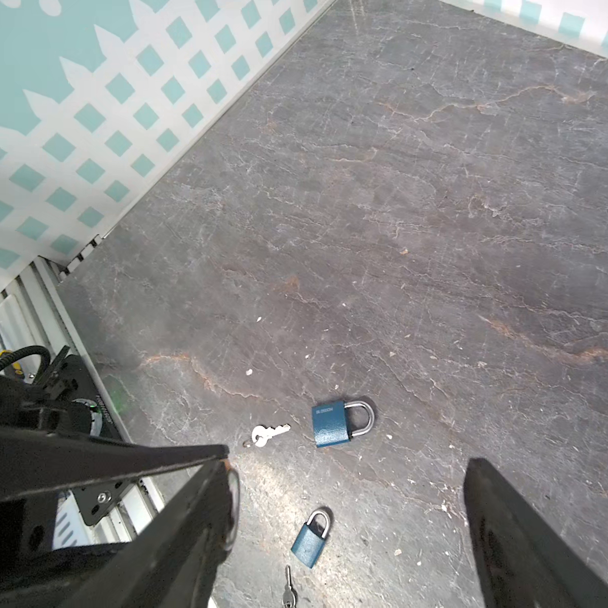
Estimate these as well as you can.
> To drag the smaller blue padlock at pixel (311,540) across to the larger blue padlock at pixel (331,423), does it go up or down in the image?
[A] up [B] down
A
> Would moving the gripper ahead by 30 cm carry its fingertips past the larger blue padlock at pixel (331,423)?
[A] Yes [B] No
A
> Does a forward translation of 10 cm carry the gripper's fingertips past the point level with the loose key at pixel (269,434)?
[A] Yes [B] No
B
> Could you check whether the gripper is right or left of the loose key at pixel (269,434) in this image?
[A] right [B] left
A
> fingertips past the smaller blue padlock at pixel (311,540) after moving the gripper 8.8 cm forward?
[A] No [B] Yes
A
